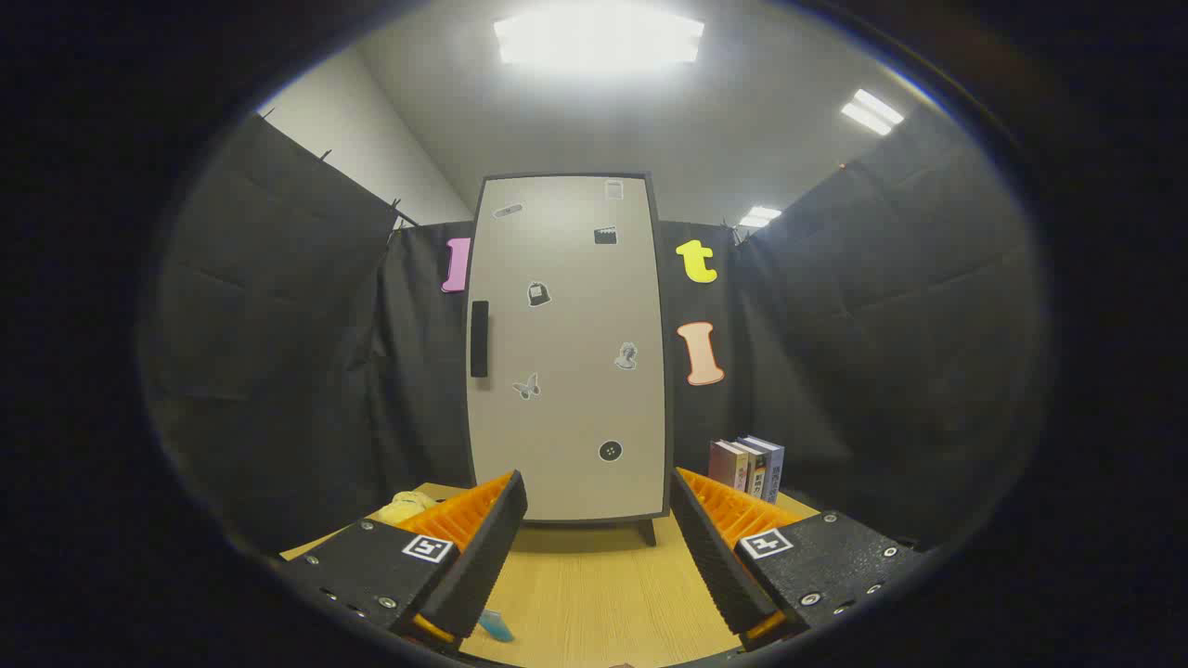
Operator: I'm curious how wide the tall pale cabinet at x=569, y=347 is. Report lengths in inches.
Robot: 13.5 inches.
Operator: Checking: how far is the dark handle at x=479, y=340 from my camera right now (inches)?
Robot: 19.5 inches.
